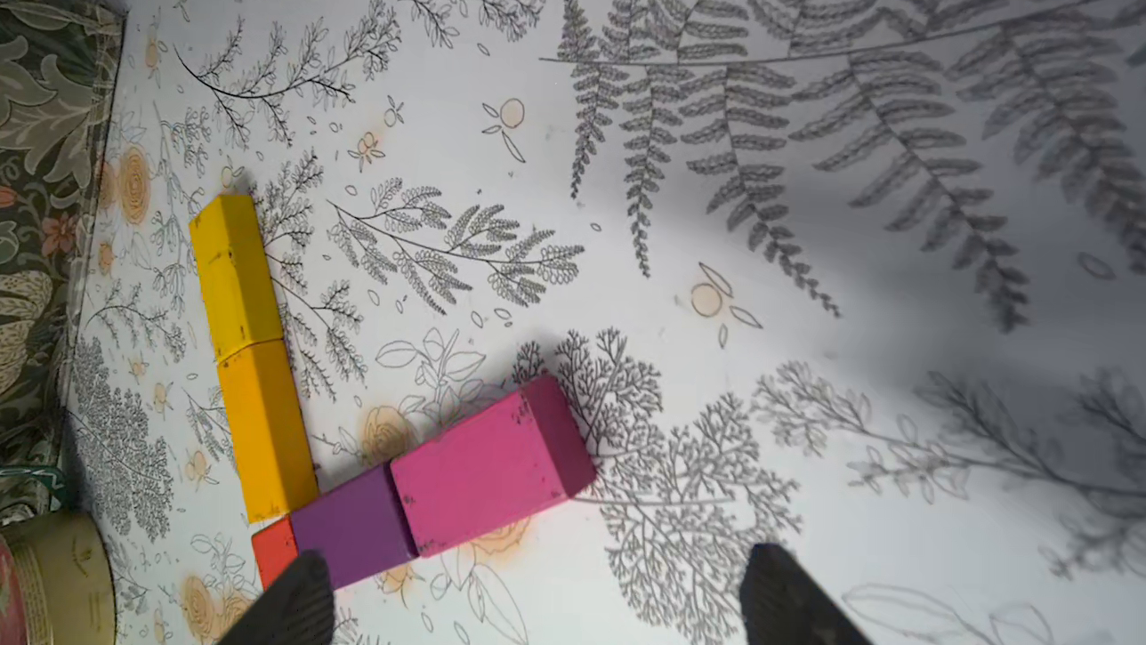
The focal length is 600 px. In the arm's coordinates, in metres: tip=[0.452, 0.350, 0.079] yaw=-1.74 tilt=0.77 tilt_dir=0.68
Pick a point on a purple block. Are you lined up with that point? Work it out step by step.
Purple block: pixel (350, 522)
Spot straight below the gripper: (685, 468)
Gap right in the image ≈ -0.110 m
Gap up in the image ≈ -0.036 m
Image right, in the arm's axes = (cos(yaw), sin(yaw)) = (cos(-1.74), sin(-1.74)) = (-0.168, -0.986)
Image up, in the arm's axes = (-sin(yaw), cos(yaw)) = (0.986, -0.168)
Move = gap right × image right + gap up × image up = -0.110 × (-0.168, -0.986) + (-0.036) × (0.986, -0.168) = (-0.017, 0.115) m
New position = tip + move = (0.452, 0.350) + (-0.017, 0.115) = (0.435, 0.465) m
Length of the move = √((-0.017)² + 0.115²) = 0.116 m
Lined up (within 0.02 m)? 0.116 ≥ 0.02, so no
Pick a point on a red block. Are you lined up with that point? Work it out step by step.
Red block: pixel (272, 541)
Spot straight below the gripper: (685, 468)
Gap right in the image ≈ -0.156 m
Gap up in the image ≈ -0.054 m
Image right, in the arm's axes = (cos(yaw), sin(yaw)) = (cos(-1.74), sin(-1.74)) = (-0.168, -0.986)
Image up, in the arm's axes = (-sin(yaw), cos(yaw)) = (0.986, -0.168)
Move = gap right × image right + gap up × image up = -0.156 × (-0.168, -0.986) + (-0.054) × (0.986, -0.168) = (-0.027, 0.163) m
New position = tip + move = (0.452, 0.350) + (-0.027, 0.163) = (0.425, 0.513) m
Length of the move = √((-0.027)² + 0.163²) = 0.165 m
Lined up (within 0.02 m)? 0.165 ≥ 0.02, so no
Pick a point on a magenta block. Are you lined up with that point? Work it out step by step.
Magenta block: pixel (510, 460)
Spot straight below the gripper: (685, 468)
Gap right in the image ≈ -0.041 m
Gap up in the image ≈ -0.002 m
Image right, in the arm's axes = (cos(yaw), sin(yaw)) = (cos(-1.74), sin(-1.74)) = (-0.168, -0.986)
Image up, in the arm's axes = (-sin(yaw), cos(yaw)) = (0.986, -0.168)
Move = gap right × image right + gap up × image up = -0.041 × (-0.168, -0.986) + (-0.002) × (0.986, -0.168) = (0.005, 0.041) m
New position = tip + move = (0.452, 0.350) + (0.005, 0.041) = (0.457, 0.391) m
Length of the move = √(0.005² + 0.041²) = 0.041 m
Lined up (within 0.02 m)? 0.041 ≥ 0.02, so no
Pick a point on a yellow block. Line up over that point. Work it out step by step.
Yellow block: pixel (272, 452)
Spot straight below the gripper: (685, 468)
Gap right in the image ≈ -0.154 m
Gap up in the image ≈ -0.022 m, after correcting for the viewing angle (in raw pixels, the point is above the landing spot)
Image right, in the arm's axes = (cos(yaw), sin(yaw)) = (cos(-1.74), sin(-1.74)) = (-0.168, -0.986)
Image up, in the arm's axes = (-sin(yaw), cos(yaw)) = (0.986, -0.168)
Move = gap right × image right + gap up × image up = -0.154 × (-0.168, -0.986) + (-0.022) × (0.986, -0.168) = (0.004, 0.156) m
New position = tip + move = (0.452, 0.350) + (0.004, 0.156) = (0.456, 0.506) m
Length of the move = √(0.004² + 0.156²) = 0.156 m
Already lined up (within 0.02 m)? 0.156 ≥ 0.02, so no
